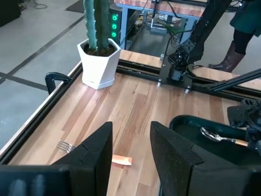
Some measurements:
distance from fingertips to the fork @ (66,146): 415 millimeters
